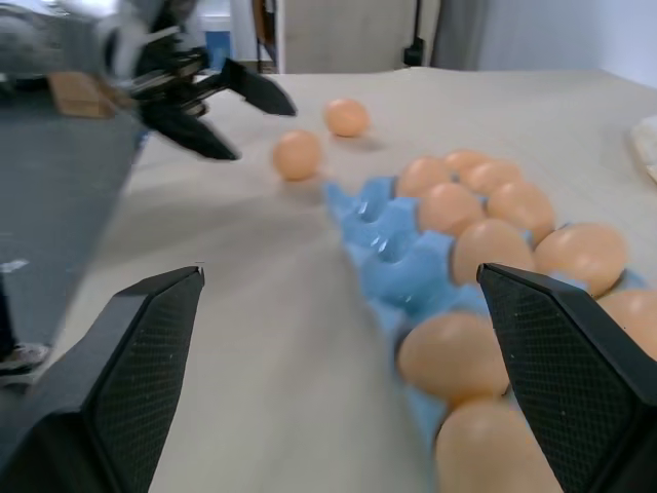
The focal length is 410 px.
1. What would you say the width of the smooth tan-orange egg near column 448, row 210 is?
4 centimeters
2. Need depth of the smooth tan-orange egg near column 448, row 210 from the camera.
24 centimeters
